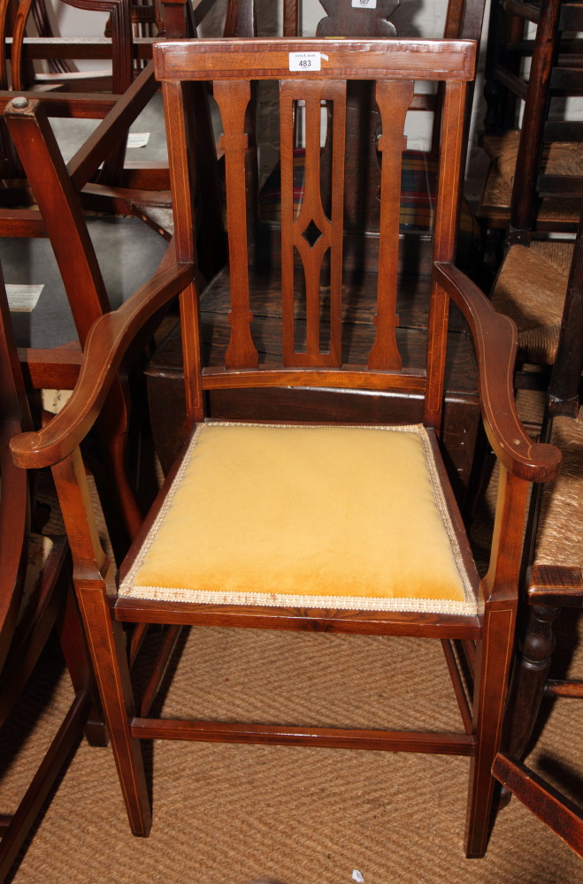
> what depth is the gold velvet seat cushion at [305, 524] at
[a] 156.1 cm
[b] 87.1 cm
[a] 156.1 cm
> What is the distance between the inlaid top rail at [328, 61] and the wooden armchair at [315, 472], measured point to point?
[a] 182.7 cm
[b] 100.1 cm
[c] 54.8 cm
[c] 54.8 cm
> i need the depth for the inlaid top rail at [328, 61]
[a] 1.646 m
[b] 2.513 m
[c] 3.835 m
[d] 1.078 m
[a] 1.646 m
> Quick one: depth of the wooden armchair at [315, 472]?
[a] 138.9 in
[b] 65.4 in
[b] 65.4 in
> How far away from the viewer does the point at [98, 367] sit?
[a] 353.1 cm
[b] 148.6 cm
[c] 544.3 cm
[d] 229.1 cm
[b] 148.6 cm
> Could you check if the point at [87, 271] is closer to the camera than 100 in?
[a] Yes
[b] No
[a] Yes
